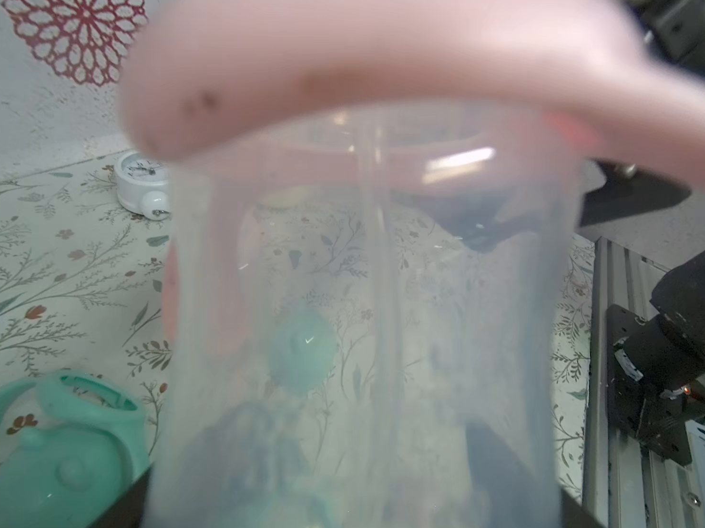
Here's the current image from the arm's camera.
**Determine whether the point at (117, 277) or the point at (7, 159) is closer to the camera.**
the point at (117, 277)

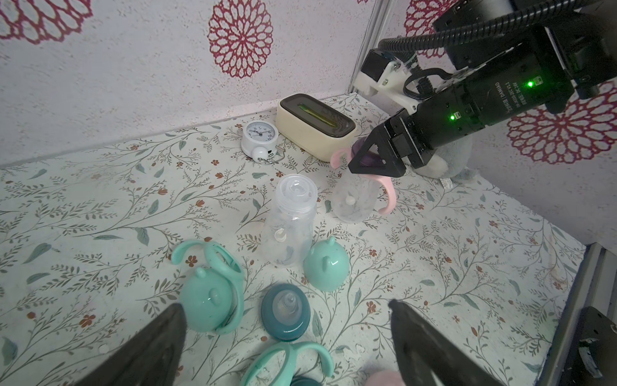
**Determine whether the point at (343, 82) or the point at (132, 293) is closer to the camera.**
the point at (132, 293)

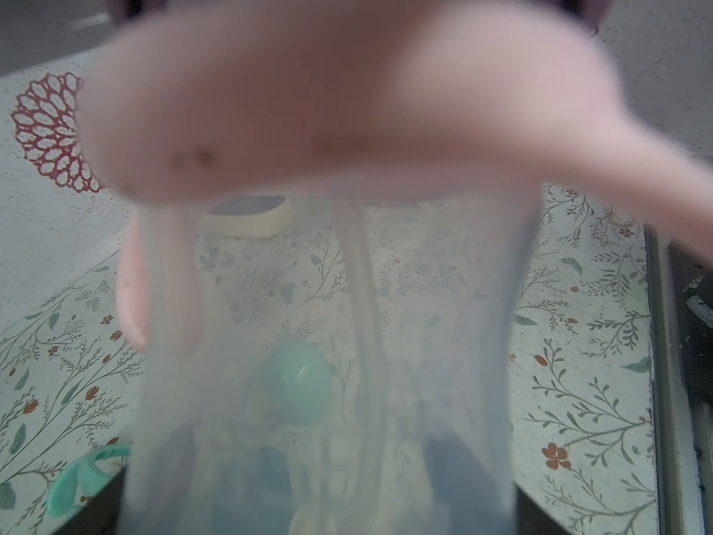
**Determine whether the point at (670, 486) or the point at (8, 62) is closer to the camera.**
the point at (670, 486)

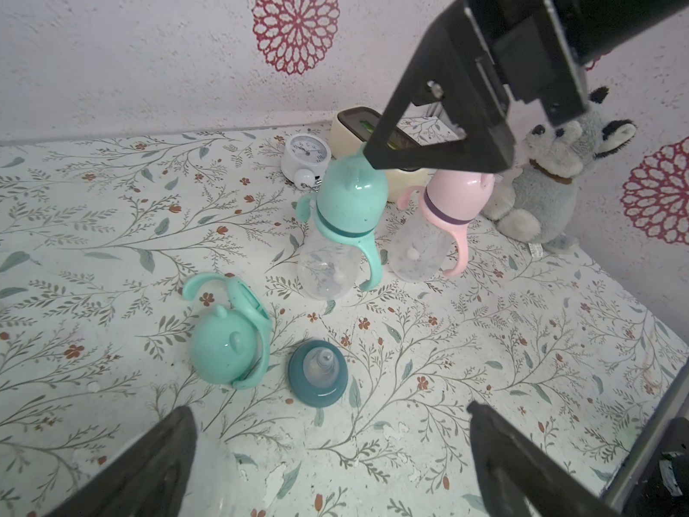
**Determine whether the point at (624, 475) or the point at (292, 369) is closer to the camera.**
the point at (292, 369)

